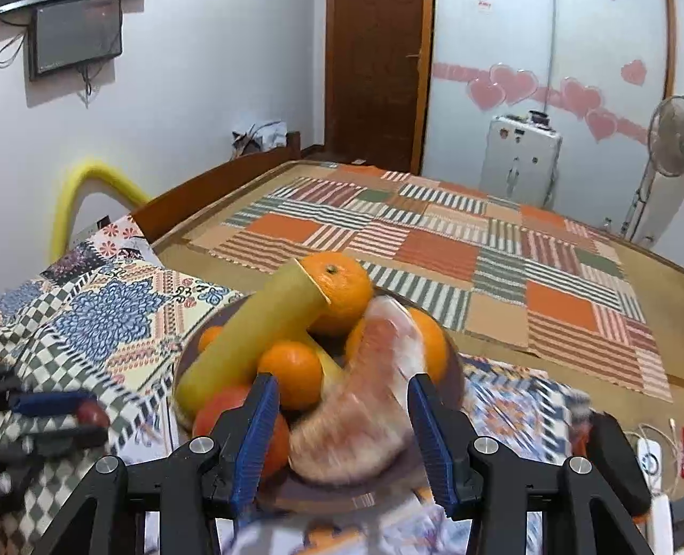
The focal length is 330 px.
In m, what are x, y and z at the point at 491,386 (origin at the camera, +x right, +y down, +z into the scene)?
(0.115, 0.082, 0.224)

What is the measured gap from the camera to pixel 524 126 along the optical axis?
1278 millimetres

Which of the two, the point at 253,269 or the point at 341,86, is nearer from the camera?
the point at 253,269

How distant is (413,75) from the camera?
215.0 cm

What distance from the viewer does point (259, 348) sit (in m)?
0.170

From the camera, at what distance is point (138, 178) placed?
1258mm

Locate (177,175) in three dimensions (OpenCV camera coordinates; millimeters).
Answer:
(-840, -538, 1491)

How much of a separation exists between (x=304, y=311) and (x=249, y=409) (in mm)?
88

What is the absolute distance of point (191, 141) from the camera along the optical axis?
151.1 cm

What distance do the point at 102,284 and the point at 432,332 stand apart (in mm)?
371

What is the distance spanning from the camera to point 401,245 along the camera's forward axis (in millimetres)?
775

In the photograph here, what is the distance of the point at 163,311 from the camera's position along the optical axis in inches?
11.50

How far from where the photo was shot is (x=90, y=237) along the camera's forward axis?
58.8 centimetres

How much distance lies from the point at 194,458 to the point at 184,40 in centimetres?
183.6

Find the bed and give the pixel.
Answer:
[681, 343]

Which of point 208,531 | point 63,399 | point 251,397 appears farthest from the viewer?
point 63,399

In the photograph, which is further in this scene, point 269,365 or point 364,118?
point 364,118

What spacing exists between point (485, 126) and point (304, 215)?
142.4cm
